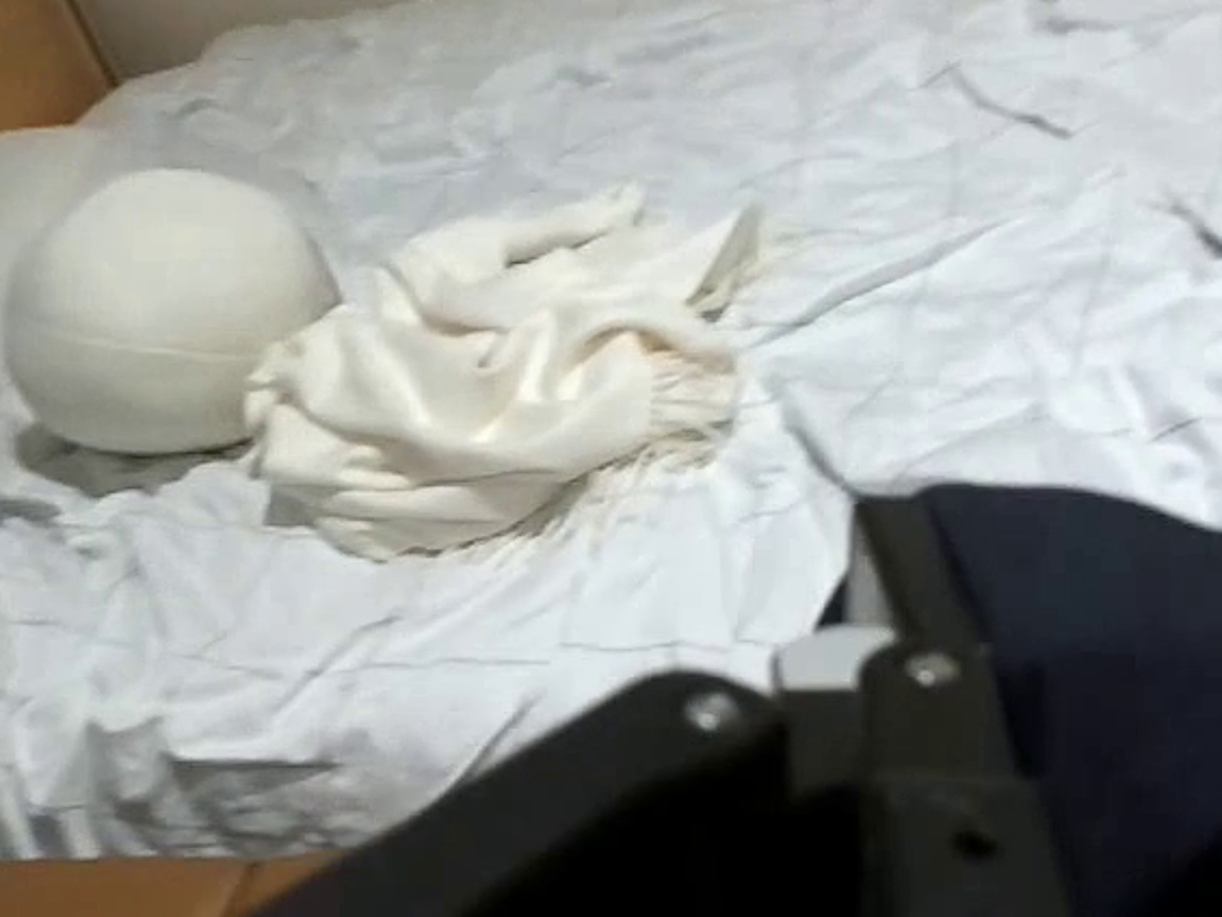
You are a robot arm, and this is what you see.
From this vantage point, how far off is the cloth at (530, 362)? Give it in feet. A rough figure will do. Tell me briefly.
About 5 ft.

